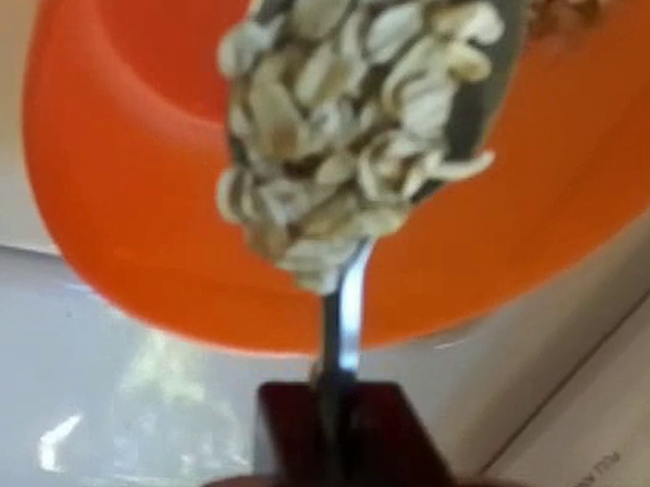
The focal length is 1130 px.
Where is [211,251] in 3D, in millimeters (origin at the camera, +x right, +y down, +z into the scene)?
(-21, 1, 206)

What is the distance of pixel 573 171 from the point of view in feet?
0.723

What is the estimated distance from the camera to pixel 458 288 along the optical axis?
221 millimetres

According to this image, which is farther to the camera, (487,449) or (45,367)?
(487,449)

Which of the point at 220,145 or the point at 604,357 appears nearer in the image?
the point at 220,145

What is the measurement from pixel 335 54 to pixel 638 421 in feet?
0.589

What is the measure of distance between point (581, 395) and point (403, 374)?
0.149 feet

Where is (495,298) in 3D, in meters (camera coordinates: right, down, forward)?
(0.031, 0.011, 0.220)

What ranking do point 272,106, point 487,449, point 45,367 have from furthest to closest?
point 487,449 → point 45,367 → point 272,106

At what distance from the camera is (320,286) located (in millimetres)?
160

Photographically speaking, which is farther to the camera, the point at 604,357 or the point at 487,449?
the point at 487,449

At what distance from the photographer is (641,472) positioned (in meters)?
0.292

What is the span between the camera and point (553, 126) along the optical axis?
222 millimetres

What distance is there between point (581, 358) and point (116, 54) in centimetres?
16.7

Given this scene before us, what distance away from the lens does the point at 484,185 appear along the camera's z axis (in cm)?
22.7

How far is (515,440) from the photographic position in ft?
1.067

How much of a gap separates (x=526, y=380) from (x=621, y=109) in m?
0.120

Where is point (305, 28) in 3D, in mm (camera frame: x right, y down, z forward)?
(-3, -27, 145)

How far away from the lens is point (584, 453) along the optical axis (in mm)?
303

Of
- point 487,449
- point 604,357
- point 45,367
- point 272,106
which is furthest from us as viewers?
point 487,449

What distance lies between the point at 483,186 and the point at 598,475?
0.355 ft

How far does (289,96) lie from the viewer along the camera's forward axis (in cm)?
14.8

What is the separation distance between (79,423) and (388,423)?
0.453 feet
